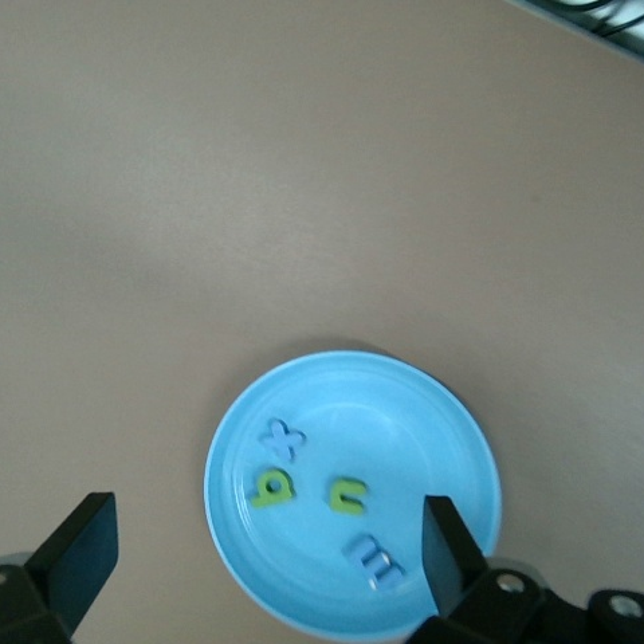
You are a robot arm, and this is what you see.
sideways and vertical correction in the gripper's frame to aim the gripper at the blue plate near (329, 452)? 1 inch right, 2 inches down.
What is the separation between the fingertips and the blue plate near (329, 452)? About 8 inches.
